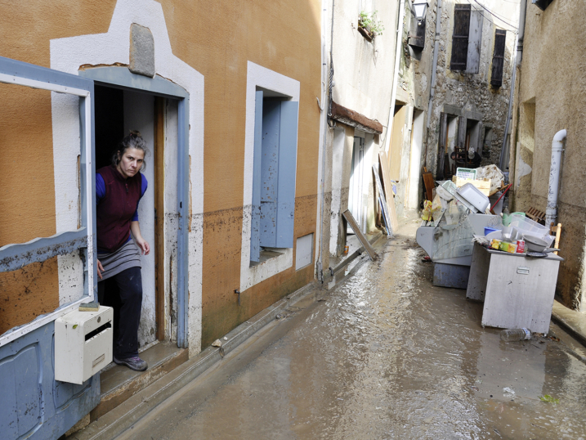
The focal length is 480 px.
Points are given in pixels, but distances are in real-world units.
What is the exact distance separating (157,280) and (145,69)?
1687 mm

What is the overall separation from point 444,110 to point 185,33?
1359 centimetres

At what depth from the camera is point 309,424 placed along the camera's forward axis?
3.38 m

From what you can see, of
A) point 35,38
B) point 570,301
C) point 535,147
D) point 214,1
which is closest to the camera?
point 35,38

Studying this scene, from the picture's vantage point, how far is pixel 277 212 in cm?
591

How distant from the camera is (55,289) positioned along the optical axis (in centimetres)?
263

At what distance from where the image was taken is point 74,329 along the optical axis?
104 inches

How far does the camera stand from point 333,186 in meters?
8.08

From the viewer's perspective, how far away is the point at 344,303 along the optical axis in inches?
248

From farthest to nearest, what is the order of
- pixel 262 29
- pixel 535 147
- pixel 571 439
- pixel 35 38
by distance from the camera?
pixel 535 147, pixel 262 29, pixel 571 439, pixel 35 38

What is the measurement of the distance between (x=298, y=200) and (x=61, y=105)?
12.8 feet

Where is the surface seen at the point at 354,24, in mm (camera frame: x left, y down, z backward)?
(-1008, -3227, -8004)

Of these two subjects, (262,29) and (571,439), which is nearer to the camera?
(571,439)

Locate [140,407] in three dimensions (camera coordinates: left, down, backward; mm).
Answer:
(1059, 1299, -3319)

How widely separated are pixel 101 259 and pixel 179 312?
2.73ft

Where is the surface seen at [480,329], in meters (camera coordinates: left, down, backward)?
(-2.11, 1.23, -5.51)

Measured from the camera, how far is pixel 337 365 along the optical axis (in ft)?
14.4

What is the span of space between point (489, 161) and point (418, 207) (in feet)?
17.4

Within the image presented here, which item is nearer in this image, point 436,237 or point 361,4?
point 436,237

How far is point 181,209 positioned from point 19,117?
1.62m

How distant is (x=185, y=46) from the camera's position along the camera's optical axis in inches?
146

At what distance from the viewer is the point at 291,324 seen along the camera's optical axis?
5435mm

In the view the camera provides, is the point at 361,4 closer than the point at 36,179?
No
